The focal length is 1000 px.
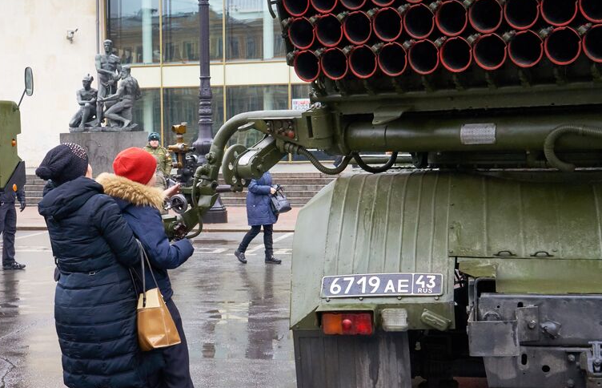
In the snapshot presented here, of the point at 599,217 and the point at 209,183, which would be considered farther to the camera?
the point at 209,183

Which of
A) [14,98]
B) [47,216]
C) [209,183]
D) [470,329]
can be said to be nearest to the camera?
[470,329]

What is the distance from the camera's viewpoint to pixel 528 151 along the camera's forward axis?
16.4ft

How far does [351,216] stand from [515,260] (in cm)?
81

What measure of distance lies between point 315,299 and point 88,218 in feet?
4.01

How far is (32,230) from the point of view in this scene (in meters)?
20.7

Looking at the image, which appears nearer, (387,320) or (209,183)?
(387,320)

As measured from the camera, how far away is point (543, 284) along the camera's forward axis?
4.45 meters

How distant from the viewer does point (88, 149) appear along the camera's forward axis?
79.9 feet

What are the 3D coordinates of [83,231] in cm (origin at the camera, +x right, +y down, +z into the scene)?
(-108, 18, 491)

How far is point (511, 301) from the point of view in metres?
4.25

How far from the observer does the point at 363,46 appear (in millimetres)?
4547

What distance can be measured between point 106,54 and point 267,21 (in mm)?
8913

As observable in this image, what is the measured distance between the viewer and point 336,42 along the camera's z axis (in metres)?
4.62

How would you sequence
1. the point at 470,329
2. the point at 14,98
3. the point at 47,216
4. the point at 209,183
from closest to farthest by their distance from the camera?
the point at 470,329
the point at 47,216
the point at 209,183
the point at 14,98

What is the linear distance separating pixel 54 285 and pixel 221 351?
460 cm

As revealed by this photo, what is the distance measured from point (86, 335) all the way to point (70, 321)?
0.11 metres

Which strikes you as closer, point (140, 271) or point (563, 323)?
point (563, 323)

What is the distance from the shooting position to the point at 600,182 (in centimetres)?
488

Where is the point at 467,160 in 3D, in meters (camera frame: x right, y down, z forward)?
(0.89, -0.18, 5.39)

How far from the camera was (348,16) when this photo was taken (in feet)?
15.0

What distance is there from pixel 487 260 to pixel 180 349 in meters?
1.64

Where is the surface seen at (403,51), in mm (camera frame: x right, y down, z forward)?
(463, -641, 4539)
